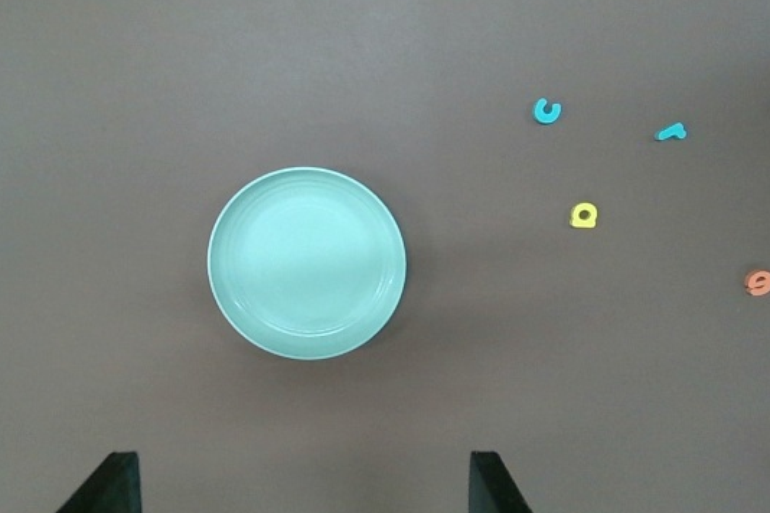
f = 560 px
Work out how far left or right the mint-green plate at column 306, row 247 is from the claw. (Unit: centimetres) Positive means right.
-2.7

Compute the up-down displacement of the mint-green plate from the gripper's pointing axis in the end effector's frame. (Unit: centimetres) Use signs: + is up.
+3.2

